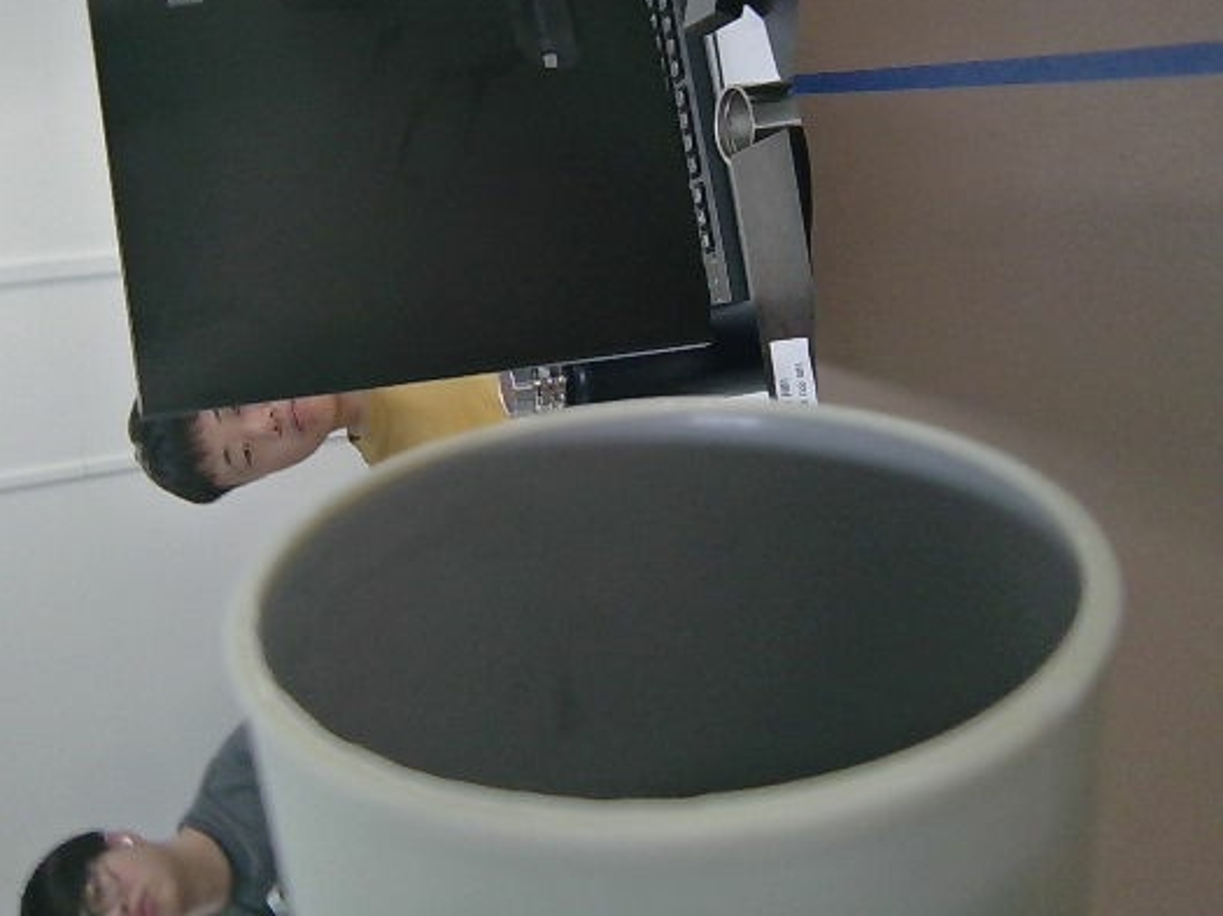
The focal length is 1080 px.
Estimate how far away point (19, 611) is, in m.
2.22
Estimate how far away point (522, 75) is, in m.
0.62
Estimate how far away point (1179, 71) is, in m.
0.35
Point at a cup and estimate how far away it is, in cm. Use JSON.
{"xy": [658, 658], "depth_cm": 15.1}
